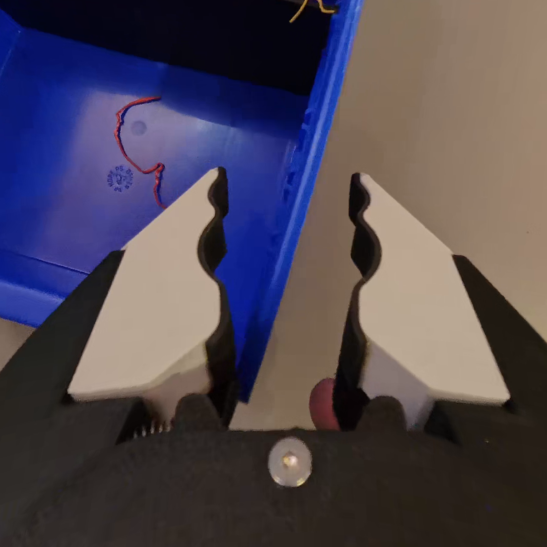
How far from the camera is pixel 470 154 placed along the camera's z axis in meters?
0.20

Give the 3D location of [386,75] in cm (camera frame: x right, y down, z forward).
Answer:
(6.7, -11.9, 19.7)

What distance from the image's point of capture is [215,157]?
0.20 meters

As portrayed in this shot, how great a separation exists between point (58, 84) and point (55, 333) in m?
0.20

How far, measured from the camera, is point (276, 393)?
0.20 m

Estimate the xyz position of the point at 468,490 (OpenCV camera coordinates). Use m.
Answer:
(0.025, 0.027, 0.052)

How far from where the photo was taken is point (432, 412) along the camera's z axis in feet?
0.22

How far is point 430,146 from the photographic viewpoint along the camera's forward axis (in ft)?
0.64

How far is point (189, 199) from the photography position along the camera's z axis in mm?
110

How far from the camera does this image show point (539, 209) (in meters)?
0.19

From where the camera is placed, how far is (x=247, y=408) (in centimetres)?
20.4

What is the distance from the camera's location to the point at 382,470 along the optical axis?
0.05 meters

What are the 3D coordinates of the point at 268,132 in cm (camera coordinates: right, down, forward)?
(-0.3, -8.3, 19.9)

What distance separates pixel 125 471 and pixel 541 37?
11.07 inches
